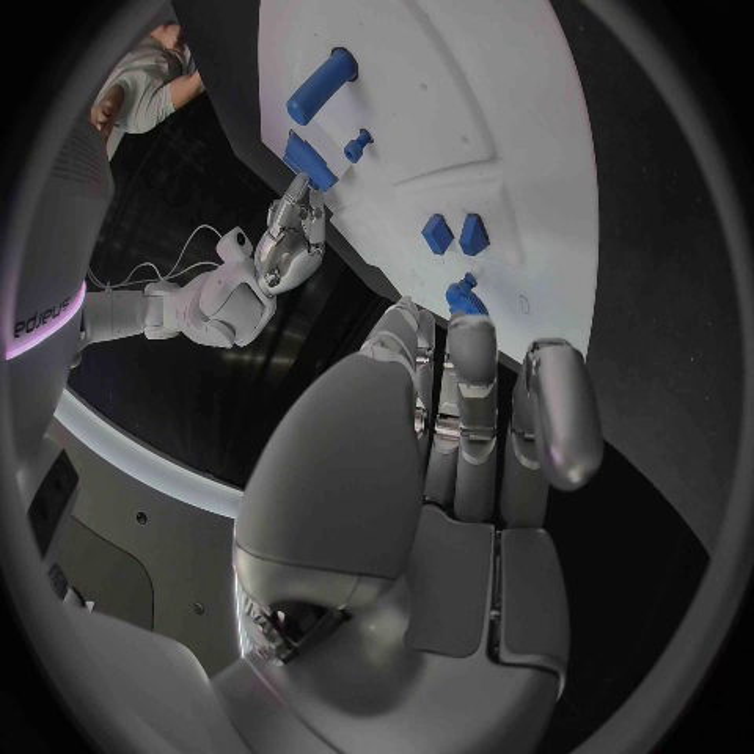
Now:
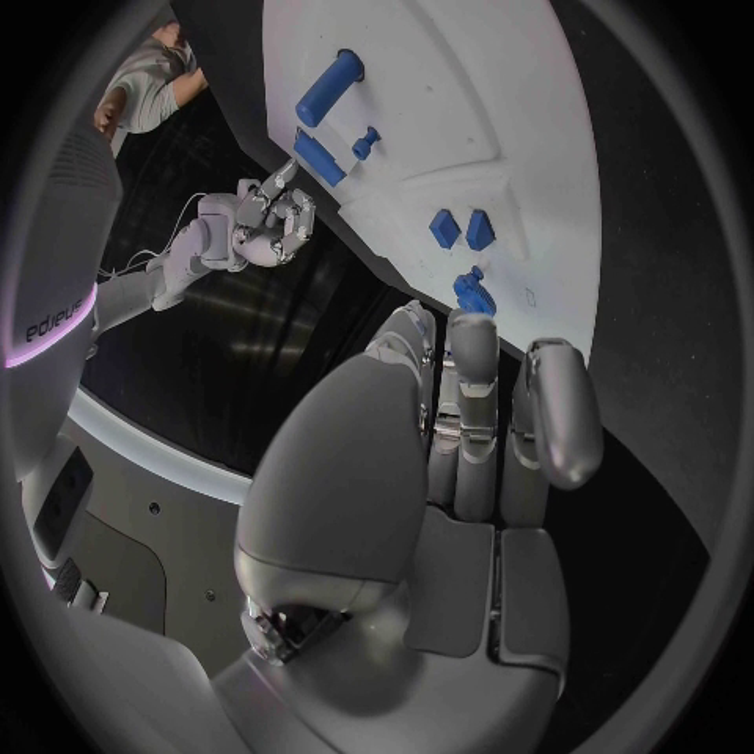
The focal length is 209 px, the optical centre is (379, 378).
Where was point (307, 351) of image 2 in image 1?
[297, 361]
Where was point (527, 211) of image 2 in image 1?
[522, 214]
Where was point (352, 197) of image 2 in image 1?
[344, 203]
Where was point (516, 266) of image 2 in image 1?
[510, 272]
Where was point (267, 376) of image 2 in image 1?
[257, 385]
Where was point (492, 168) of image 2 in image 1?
[487, 170]
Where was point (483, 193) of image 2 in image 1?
[477, 196]
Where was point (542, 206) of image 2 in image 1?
[538, 208]
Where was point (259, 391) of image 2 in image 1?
[249, 401]
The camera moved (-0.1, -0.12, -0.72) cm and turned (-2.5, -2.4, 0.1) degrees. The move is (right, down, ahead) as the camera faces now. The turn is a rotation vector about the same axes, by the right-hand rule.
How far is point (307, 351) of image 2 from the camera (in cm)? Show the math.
Same point in image 1: (297, 361)
Lens distortion: small
Corrected for the turn = (297, 361) rotated by (2.5, 2.4, -0.1) degrees = (307, 352)
Parallax in y = 352 - 351 = 1 px, too small to triangulate
Depth ≈ 100.5 cm
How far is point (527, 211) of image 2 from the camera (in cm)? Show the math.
Same point in image 1: (522, 214)
Lens distortion: too large to triangulate
Depth ≈ 9.5 cm
